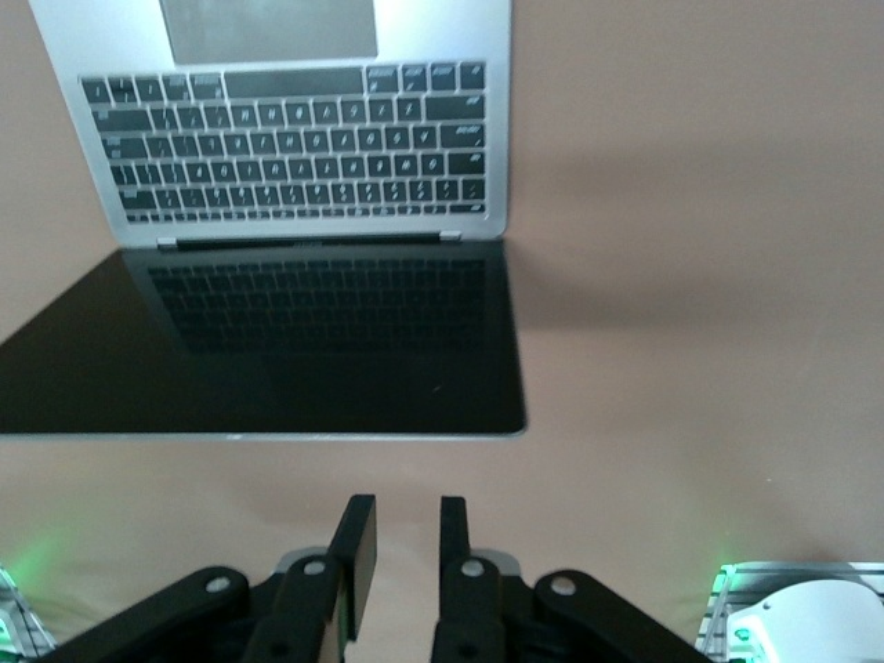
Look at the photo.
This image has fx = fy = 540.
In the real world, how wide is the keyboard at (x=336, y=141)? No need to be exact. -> 100 mm
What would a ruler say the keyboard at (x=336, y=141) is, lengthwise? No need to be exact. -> 271 mm
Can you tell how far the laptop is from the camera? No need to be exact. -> 377 mm
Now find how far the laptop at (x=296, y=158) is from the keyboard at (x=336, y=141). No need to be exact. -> 32 mm
